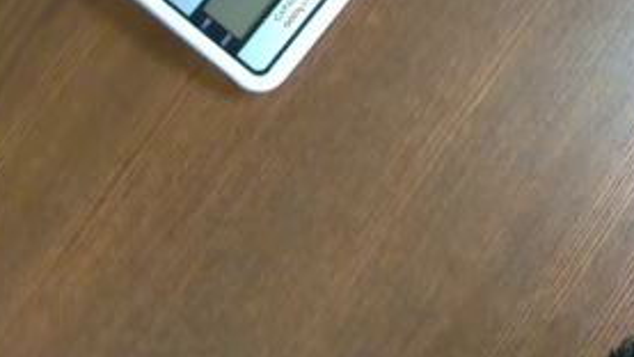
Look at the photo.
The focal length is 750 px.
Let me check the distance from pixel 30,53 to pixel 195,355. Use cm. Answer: 14.5 cm.
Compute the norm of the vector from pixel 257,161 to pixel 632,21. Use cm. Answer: 17.3 cm.
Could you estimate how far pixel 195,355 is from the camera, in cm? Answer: 31.0 cm.
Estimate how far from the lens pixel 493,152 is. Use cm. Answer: 32.0 cm.
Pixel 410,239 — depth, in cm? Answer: 31.7 cm.
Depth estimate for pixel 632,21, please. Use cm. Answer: 32.6 cm.
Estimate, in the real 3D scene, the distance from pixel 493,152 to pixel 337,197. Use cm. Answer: 6.9 cm.
